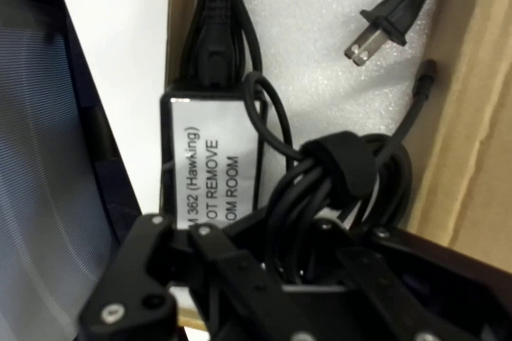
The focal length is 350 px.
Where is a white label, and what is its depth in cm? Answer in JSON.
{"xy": [215, 136], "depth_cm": 15.2}
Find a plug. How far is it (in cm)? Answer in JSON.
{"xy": [390, 18], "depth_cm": 15.4}
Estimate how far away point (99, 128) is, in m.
0.58
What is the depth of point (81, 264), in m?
0.46
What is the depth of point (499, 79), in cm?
13.2
